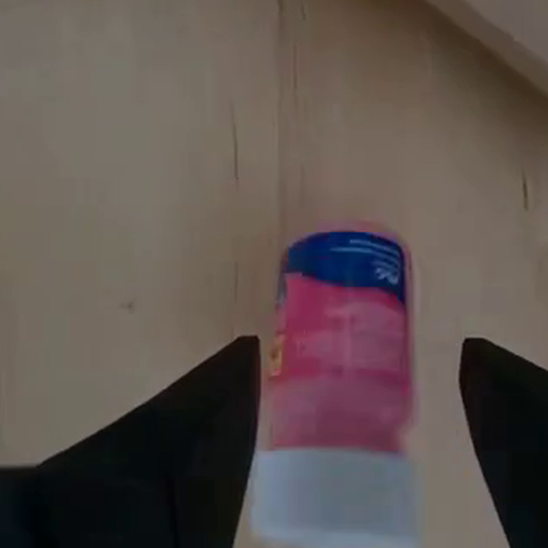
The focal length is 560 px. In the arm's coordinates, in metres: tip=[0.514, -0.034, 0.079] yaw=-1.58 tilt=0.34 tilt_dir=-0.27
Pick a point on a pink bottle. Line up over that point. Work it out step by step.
Pink bottle: pixel (333, 489)
Spot straight below the gripper: (361, 358)
Offset right in the image ≈ -0.007 m
Offset up in the image ≈ -0.025 m
Image right, in the arm's axes = (cos(yaw), sin(yaw)) = (cos(-1.58), sin(-1.58)) = (-0.009, -1.000)
Image up, in the arm's axes = (-sin(yaw), cos(yaw)) = (1.000, -0.009)
Move = offset right × image right + offset up × image up = -0.007 × (-0.009, -1.000) + (-0.025) × (1.000, -0.009) = (-0.025, 0.007) m
New position = tip + move = (0.514, -0.034) + (-0.025, 0.007) = (0.489, -0.027) m
Length of the move = √((-0.025)² + 0.007²) = 0.026 m
Lined up to begin with (within 0.02 m)? 0.026 ≥ 0.02, so no
